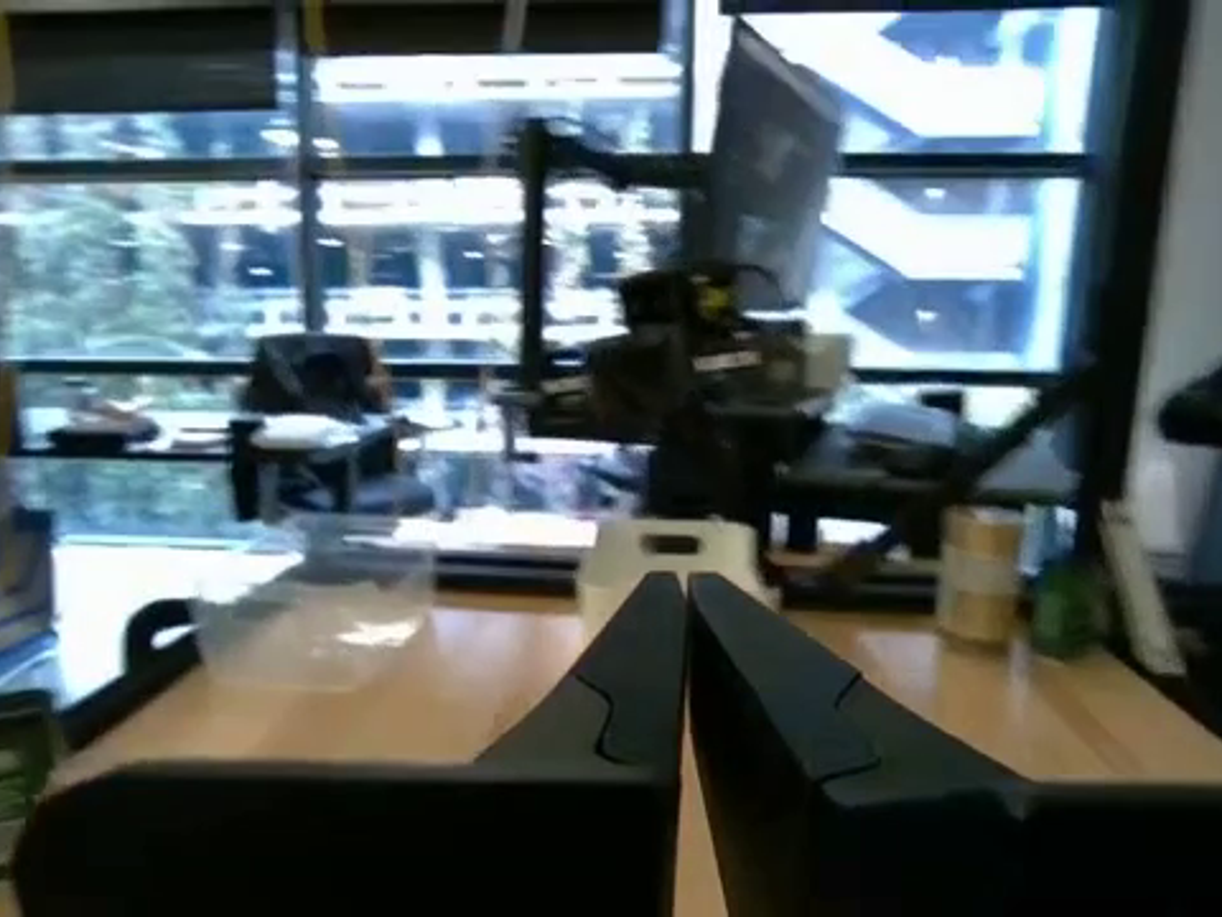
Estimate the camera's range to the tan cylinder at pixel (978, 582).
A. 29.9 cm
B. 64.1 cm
B

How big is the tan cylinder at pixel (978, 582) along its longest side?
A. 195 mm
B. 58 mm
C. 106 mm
C

